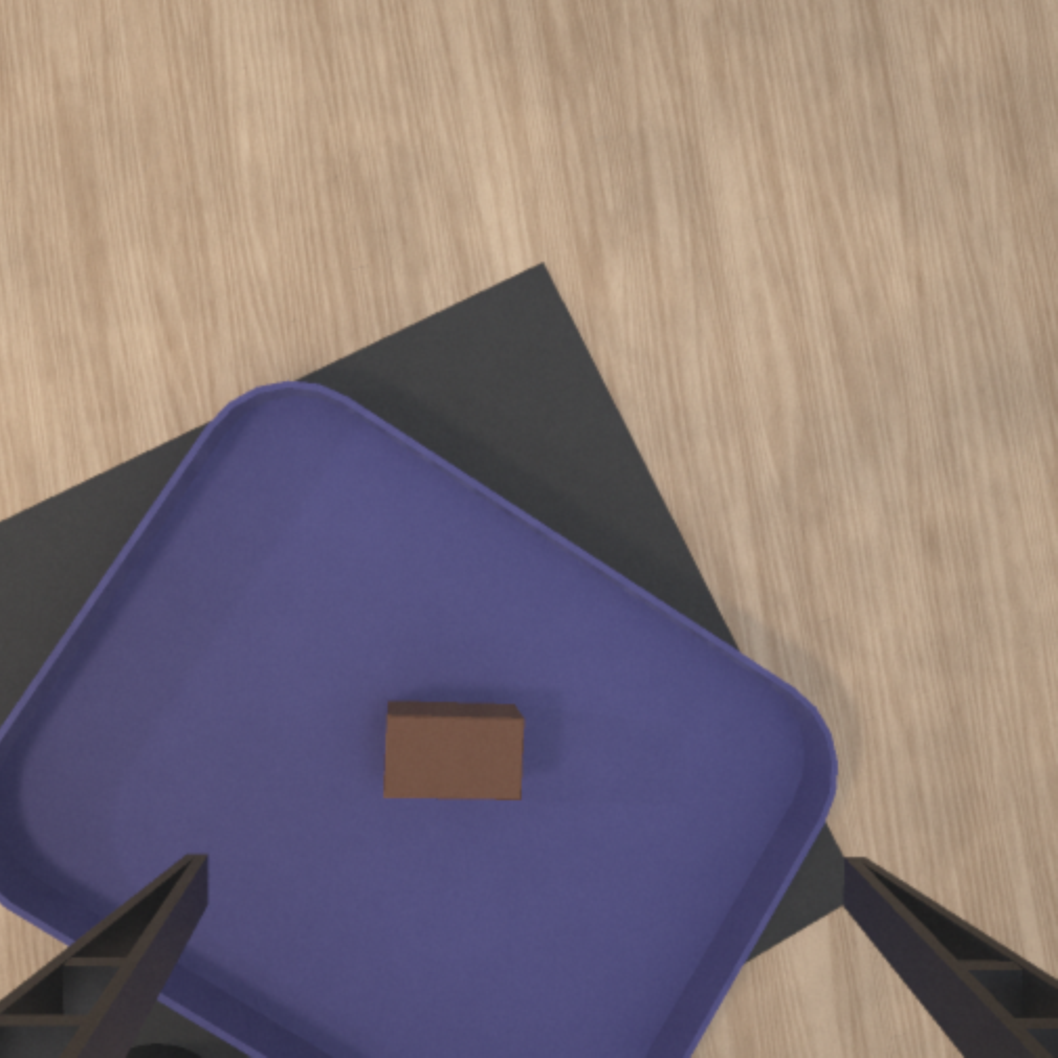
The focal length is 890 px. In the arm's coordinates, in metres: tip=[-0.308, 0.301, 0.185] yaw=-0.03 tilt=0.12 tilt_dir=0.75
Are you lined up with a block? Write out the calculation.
Block: at (453, 751)
Going straight down, the gripper lands at: (442, 664)
Gap right in the picture ≈ 0.002 m
Gap up in the picture ≈ -0.025 m
Picture right, in the arm's axes = (cos(yaw), sin(yaw)) = (cos(-0.03), sin(-0.03)) = (1.000, -0.030)
Picture up, in the arm's axes = (-sin(yaw), cos(yaw)) = (0.030, 1.000)
Move = gap right × picture right + gap up × picture up = 0.002 × (1.000, -0.030) + (-0.025) × (0.030, 1.000) = (0.001, -0.025) m
Target = tip + move = (-0.308, 0.301) + (0.001, -0.025) = (-0.307, 0.276) m
Length of the move = √(0.001² + (-0.025)²) = 0.025 m
Lined up (within 0.02 m)? 0.025 ≥ 0.02, so no
